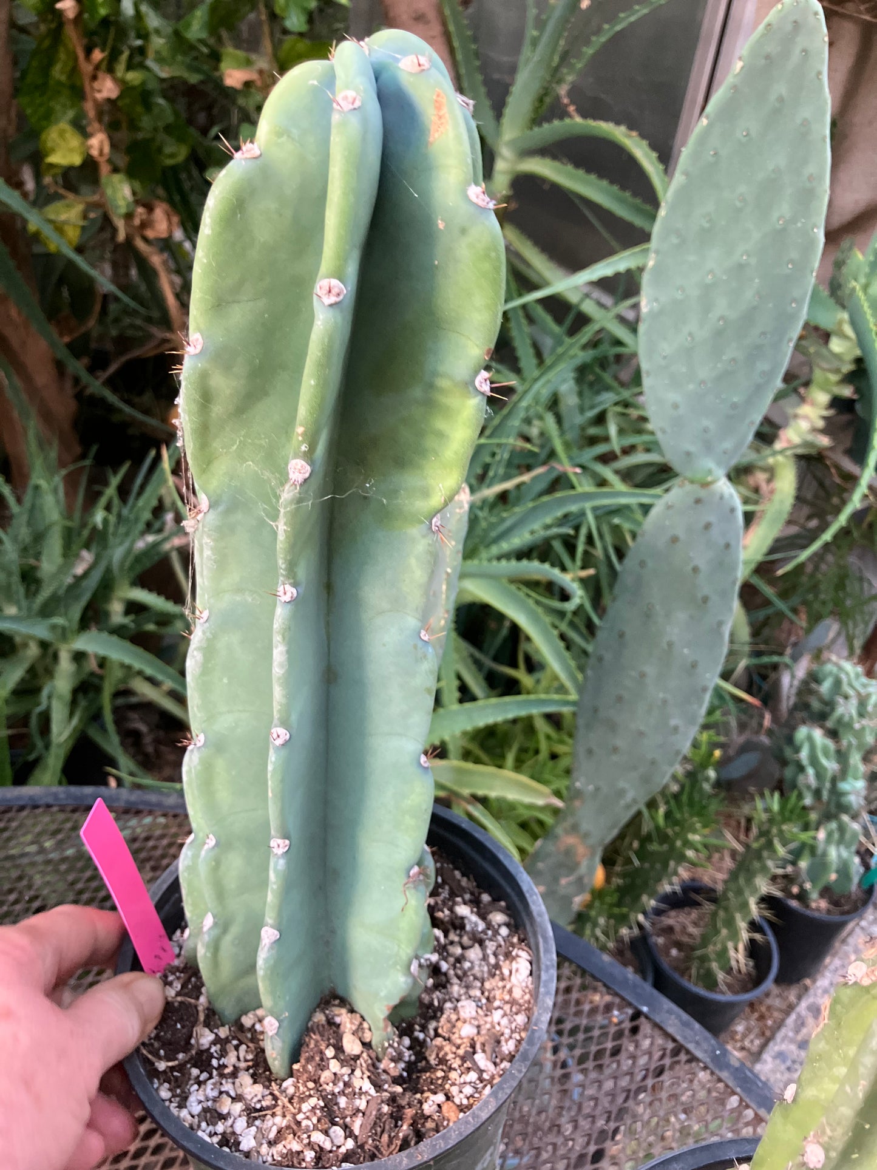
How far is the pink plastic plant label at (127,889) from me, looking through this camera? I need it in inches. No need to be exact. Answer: Around 16 in
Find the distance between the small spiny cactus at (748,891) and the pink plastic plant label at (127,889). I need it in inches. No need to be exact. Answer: Around 18 in
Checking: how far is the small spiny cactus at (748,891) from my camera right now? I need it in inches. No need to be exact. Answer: Around 28 in
